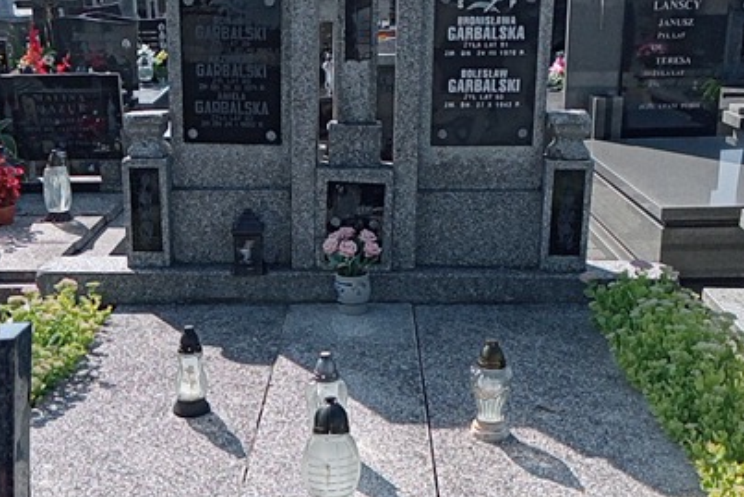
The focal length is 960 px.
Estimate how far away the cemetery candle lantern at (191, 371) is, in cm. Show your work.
Edges: (192, 325), (191, 419)
Actual size ≈ 26.6 cm
Size in the image = √((192 − 191)² + (419 − 325)²) = 94 px
Distance from the camera = focal length × actual size ÷ size in the image = 960 × 26.6 ÷ 94 = 271.7 cm
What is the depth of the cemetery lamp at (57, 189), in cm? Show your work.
Edges: (52, 149), (61, 221)
Actual size ≈ 34.9 cm
Size in the image = √((61 − 52)² + (221 − 149)²) = 73 px
Distance from the camera = focal length × actual size ÷ size in the image = 960 × 34.9 ÷ 73 = 459.0 cm
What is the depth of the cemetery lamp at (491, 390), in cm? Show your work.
Edges: (492, 338), (489, 442)
Actual size ≈ 29.1 cm
Size in the image = √((492 − 489)² + (442 − 338)²) = 104 px
Distance from the camera = focal length × actual size ÷ size in the image = 960 × 29.1 ÷ 104 = 268.6 cm
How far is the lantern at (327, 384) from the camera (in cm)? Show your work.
Edges: (328, 350), (314, 418)
Actual size ≈ 18.4 cm
Size in the image = √((328 − 314)² + (418 − 350)²) = 69 px
Distance from the camera = focal length × actual size ÷ size in the image = 960 × 18.4 ÷ 69 = 256.0 cm
